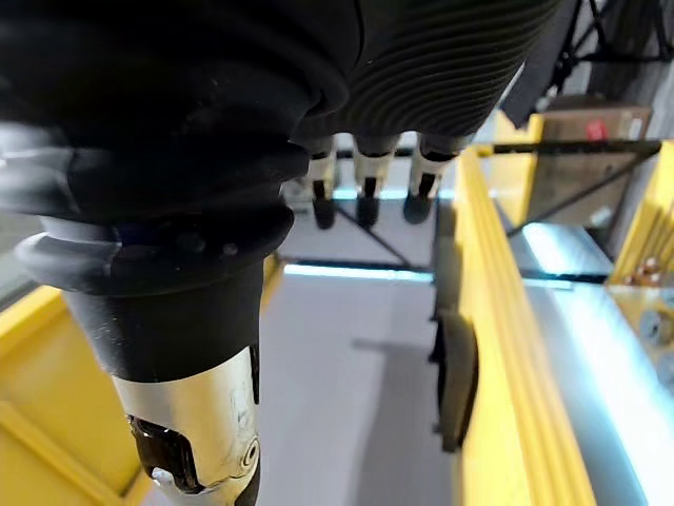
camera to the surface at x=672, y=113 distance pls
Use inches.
Around 37.0 in
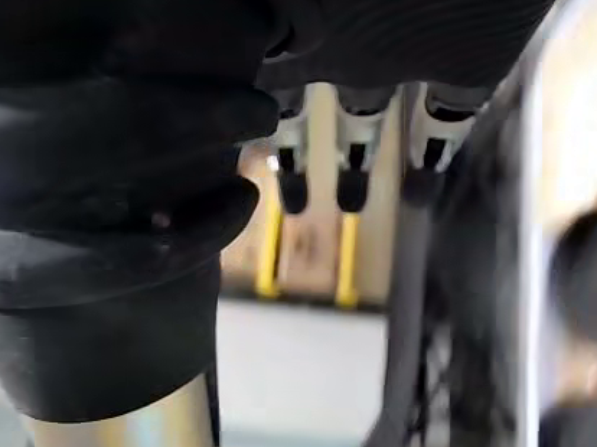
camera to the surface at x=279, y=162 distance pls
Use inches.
Around 6.9 in
